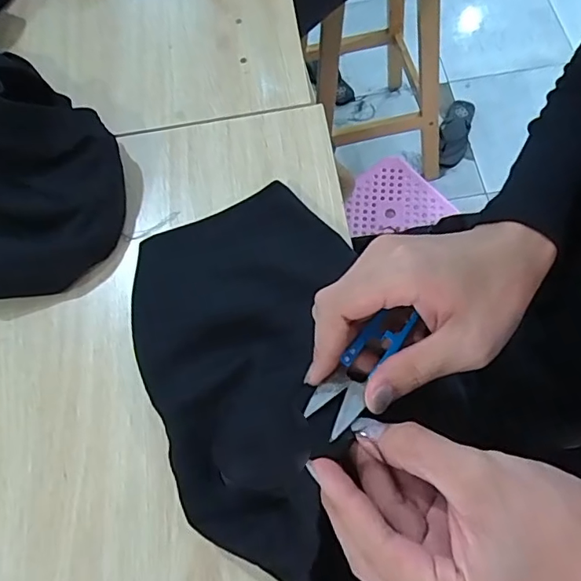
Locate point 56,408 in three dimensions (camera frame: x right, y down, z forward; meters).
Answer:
(-0.212, 0.105, 0.478)

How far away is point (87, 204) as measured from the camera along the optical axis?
0.49 m

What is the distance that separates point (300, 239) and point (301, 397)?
0.700 ft

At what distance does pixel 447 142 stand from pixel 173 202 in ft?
3.61

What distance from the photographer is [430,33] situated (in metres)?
1.01

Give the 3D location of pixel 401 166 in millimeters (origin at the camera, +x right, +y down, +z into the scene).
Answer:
(254, -284, 1154)

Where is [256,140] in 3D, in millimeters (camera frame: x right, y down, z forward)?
(-38, -168, 560)

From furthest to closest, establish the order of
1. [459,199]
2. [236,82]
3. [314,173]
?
[459,199] → [236,82] → [314,173]

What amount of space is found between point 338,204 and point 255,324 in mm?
152

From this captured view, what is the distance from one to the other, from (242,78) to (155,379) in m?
0.36

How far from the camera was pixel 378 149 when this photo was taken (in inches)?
54.45

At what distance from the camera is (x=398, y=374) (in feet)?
0.97

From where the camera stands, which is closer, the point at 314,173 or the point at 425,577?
the point at 425,577

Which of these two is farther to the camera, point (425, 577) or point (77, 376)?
point (77, 376)

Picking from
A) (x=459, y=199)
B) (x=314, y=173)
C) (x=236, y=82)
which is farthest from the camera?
(x=459, y=199)

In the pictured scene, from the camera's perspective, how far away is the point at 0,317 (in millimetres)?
514

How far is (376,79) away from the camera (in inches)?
61.83

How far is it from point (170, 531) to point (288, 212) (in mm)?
297

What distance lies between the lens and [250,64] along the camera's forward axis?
23.81 inches

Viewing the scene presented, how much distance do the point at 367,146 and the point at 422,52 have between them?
1.064 feet

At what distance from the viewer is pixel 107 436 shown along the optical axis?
0.47m

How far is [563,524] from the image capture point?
24.8 centimetres

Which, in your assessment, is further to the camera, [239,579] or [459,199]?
[459,199]
